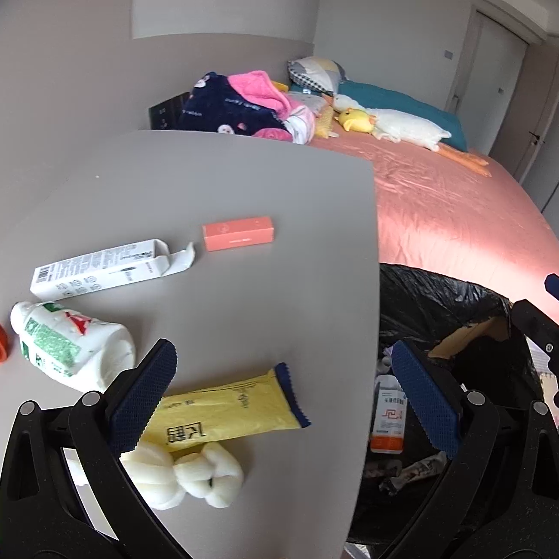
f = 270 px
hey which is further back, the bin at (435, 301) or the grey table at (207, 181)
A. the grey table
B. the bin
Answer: B
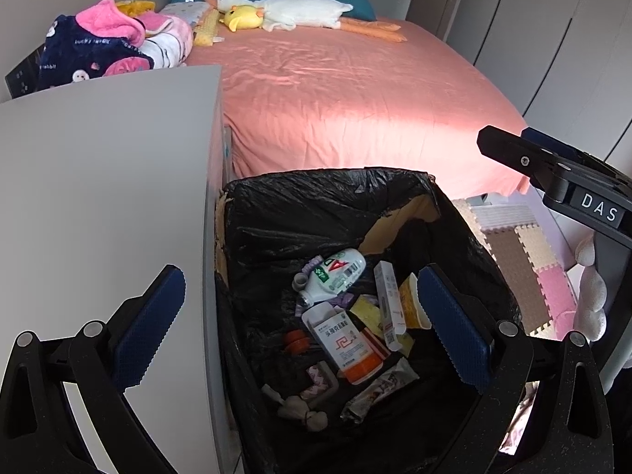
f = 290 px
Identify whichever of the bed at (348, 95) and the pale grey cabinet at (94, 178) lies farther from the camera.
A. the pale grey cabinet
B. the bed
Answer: B
